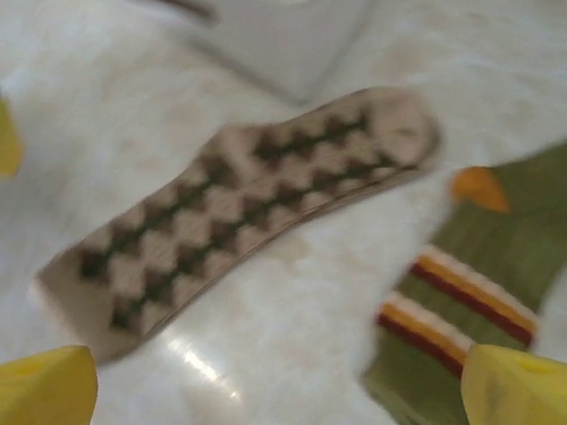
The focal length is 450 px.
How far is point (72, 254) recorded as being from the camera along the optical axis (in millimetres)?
302

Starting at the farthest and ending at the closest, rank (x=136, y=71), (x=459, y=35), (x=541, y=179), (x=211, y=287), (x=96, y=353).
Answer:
(x=459, y=35) → (x=136, y=71) → (x=541, y=179) → (x=211, y=287) → (x=96, y=353)

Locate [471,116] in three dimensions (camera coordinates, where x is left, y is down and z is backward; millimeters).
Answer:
(-163, -84, -387)

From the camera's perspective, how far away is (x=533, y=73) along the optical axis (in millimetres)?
412

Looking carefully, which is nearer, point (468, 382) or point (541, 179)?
point (468, 382)

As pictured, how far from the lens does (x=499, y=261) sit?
1.035ft

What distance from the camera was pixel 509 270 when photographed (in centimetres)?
31.4

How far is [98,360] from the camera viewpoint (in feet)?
0.92

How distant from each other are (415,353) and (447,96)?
0.23 metres

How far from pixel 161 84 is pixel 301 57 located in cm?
13.1

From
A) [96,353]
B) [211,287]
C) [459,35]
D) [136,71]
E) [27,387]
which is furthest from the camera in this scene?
[459,35]

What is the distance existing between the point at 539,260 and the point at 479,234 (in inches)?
1.75

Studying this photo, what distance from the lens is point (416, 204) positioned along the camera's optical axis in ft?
1.14

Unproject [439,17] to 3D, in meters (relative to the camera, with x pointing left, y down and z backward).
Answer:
(-0.154, -0.193, -0.435)

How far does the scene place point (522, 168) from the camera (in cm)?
35.3

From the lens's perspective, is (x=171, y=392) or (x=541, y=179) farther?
(x=541, y=179)

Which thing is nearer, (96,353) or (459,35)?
(96,353)

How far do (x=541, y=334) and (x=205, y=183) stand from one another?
0.852 feet

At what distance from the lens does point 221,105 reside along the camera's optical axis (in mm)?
374

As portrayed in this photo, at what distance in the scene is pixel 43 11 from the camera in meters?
0.41

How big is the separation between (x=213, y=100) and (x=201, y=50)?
0.05m

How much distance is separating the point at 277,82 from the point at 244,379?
0.748ft

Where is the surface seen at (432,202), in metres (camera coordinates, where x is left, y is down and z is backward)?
(-0.116, -0.008, -0.349)
